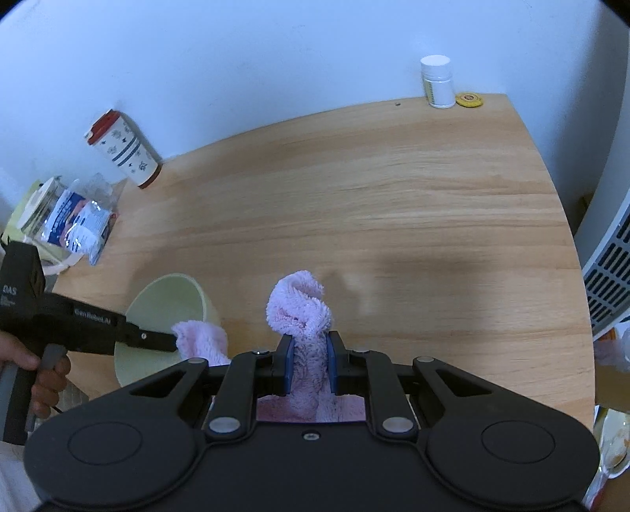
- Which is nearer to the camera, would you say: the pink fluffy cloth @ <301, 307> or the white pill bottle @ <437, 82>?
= pink fluffy cloth
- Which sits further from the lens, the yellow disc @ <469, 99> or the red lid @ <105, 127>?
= red lid
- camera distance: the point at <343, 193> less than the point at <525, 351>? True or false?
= False
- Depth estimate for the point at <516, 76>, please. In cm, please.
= 26.6
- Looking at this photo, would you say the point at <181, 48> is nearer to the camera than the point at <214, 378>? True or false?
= False
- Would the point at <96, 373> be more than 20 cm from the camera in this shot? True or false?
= True
